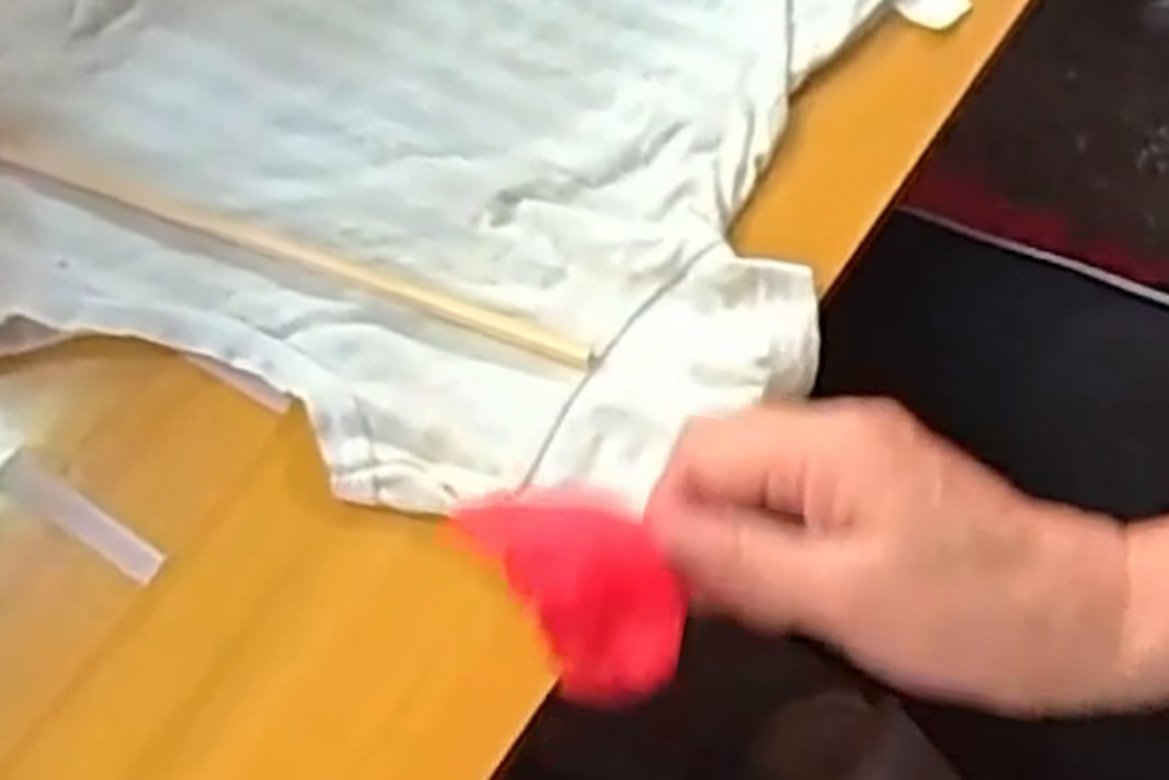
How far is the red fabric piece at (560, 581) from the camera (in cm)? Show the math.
Endpoints: (515, 492), (645, 697)
Real size ≈ 5.8 cm
Size in the image = √((645 - 515)² + (697 - 492)²) = 243 px
Focal length ≈ 1510 px
Distance = focal length × real size / size in the image = 1510 × 5.8 / 243 = 36.0 cm
